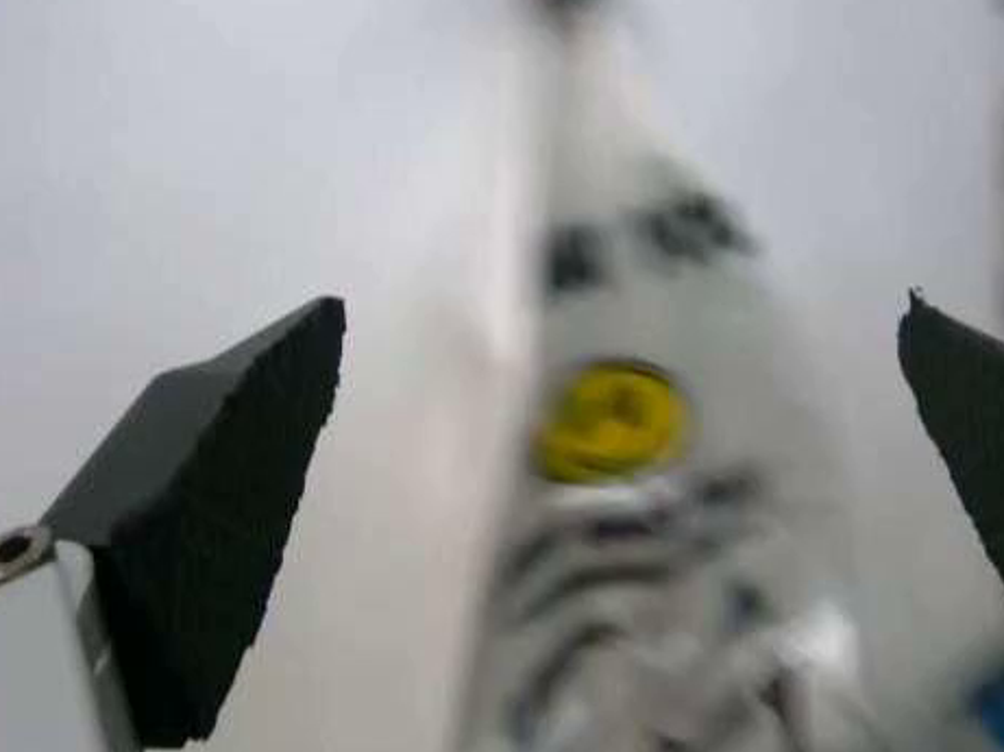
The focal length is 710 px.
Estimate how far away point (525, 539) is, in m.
0.450
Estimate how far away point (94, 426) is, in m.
0.346
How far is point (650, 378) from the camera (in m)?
0.471
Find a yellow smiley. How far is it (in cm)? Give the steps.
Location: (619, 417)
Edges: (543, 422), (689, 422)
Span in pixels = 689 − 543 = 146 px
Physical span ≈ 9.9 cm
Distance = focal length × physical span / span in pixels = 710 × 9.9 / 146 = 48.1 cm
